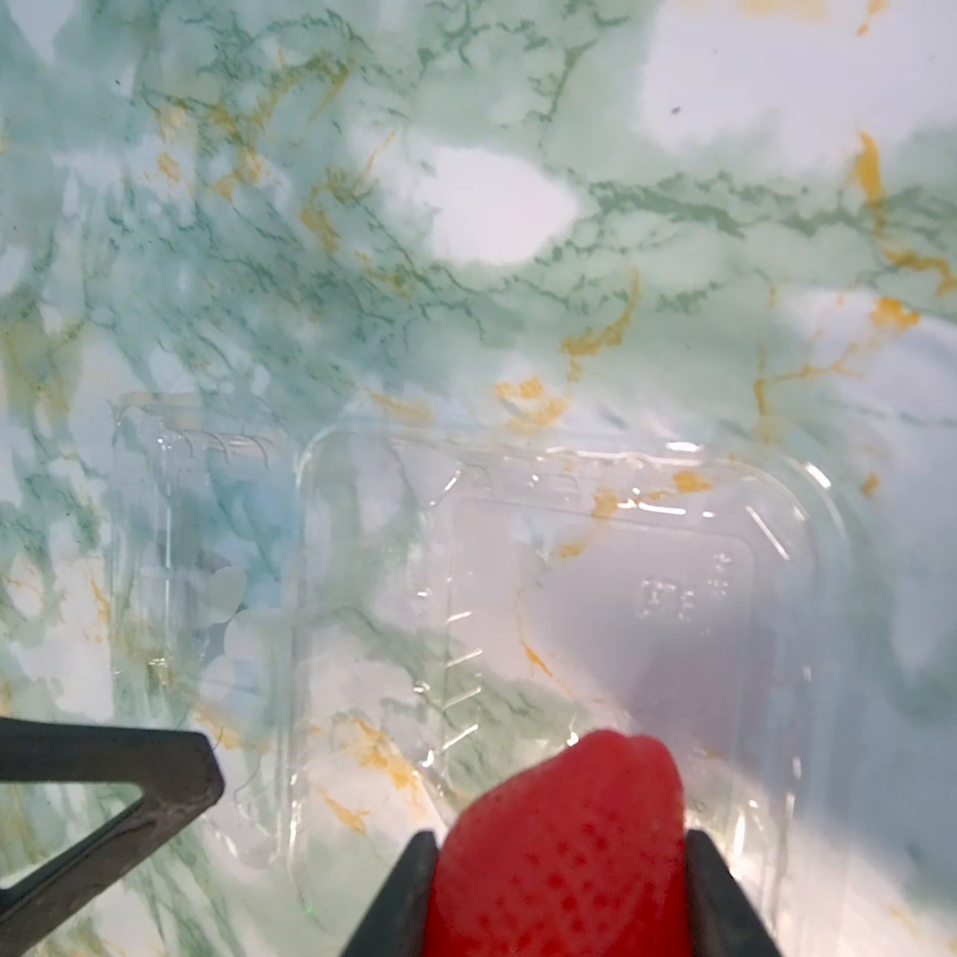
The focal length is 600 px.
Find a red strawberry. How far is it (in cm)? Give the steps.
Position in the image: (559, 910)
Endpoints: (430, 901), (687, 901)
Size in pixels = 687 - 430 = 257 px
Real size: about 3.5 cm
Distance from the camera = focal length * real size / size in pixels = 600 * 3.5 / 257 = 8.2 cm
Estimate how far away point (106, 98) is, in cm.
19.7
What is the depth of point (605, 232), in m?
0.116
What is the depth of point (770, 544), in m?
0.105
